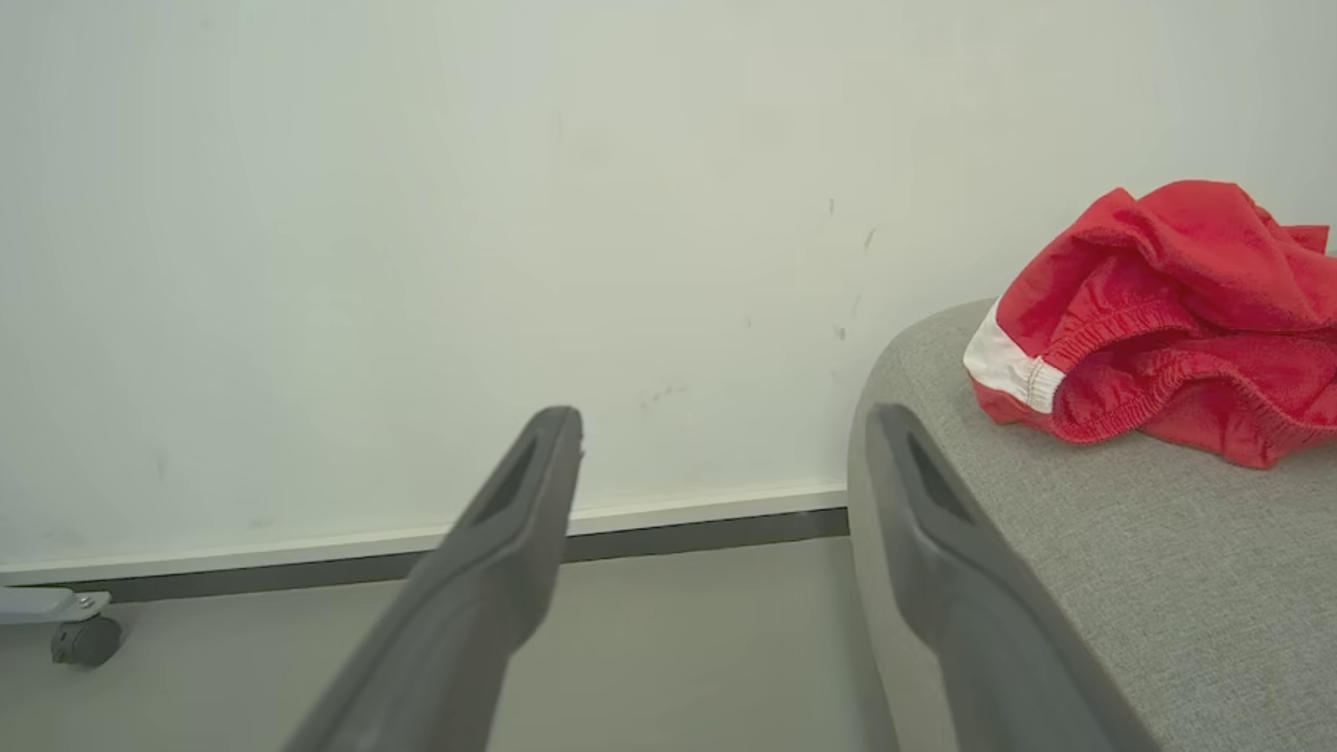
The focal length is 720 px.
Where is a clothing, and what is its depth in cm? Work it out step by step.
Pixel: (1183, 327)
Endpoints: (1218, 451), (1252, 200)
Size in pixels = √((1252 − 1218)² + (451 − 200)²) = 253 px
True size ≈ 11.7 cm
Depth = focal length × true size / size in pixels = 720 × 11.7 / 253 = 33.3 cm
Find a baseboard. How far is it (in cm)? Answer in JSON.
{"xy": [789, 501], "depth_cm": 80.4}
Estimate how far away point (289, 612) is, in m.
0.84
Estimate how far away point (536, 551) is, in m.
0.09
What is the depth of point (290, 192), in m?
0.65
